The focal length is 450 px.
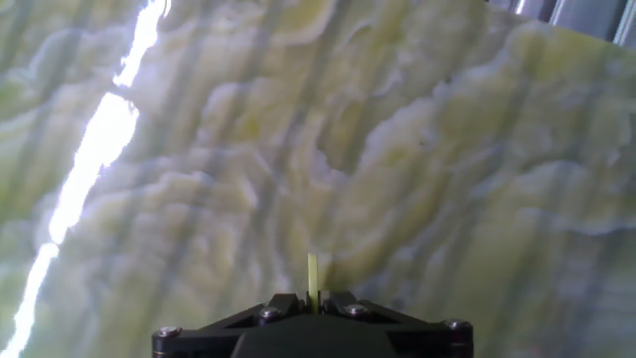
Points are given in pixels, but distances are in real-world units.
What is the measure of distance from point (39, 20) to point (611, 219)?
376 millimetres

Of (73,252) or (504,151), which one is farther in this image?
(73,252)

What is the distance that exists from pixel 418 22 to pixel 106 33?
19.9 cm

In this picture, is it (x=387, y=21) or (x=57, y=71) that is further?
(x=57, y=71)

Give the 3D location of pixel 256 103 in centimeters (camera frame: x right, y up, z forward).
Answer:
(-4.0, 4.4, 28.0)

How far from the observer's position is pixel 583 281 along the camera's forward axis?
0.256 meters

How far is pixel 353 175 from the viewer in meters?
0.271

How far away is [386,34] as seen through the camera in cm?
27.3

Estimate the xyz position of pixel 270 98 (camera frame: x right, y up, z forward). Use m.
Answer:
(-0.031, 0.047, 0.279)

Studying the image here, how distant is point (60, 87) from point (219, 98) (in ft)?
0.349

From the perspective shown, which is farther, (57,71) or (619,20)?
(57,71)

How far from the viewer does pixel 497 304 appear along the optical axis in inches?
10.23

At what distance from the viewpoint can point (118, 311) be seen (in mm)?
282

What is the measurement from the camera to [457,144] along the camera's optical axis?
266 millimetres

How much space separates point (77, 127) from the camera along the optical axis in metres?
0.291

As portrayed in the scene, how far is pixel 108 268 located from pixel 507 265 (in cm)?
24.2

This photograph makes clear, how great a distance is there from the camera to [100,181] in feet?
0.943

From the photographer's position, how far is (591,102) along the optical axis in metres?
0.260

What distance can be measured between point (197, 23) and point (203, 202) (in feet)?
0.373

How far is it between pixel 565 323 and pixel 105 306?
0.275m

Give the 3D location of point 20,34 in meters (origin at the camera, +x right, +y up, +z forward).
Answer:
(-0.200, 0.093, 0.298)
